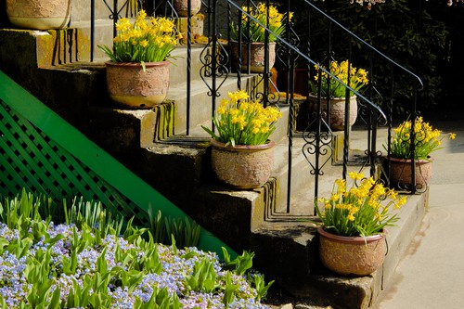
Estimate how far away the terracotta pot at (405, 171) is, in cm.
1090.5
